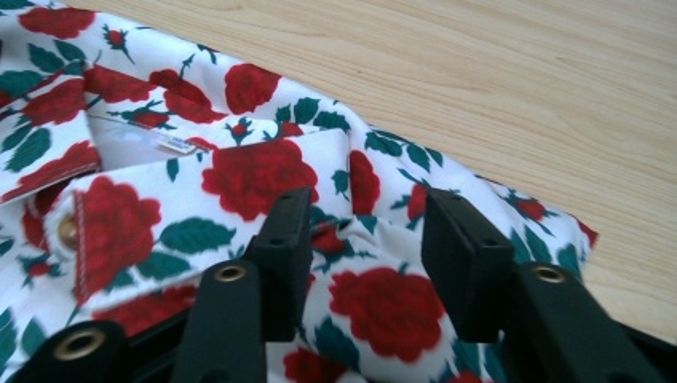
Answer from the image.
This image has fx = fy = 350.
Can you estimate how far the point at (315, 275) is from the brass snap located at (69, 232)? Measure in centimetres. I'd say 8.0 centimetres.
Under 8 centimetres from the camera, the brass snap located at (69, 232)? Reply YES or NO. NO.
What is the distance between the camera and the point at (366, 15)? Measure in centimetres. 25.1 centimetres, roughly.
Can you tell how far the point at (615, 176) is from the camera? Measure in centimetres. Depth: 18.8 centimetres.
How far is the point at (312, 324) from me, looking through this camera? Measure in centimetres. I'd say 11.9 centimetres.
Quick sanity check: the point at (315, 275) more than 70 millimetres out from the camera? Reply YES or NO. YES.
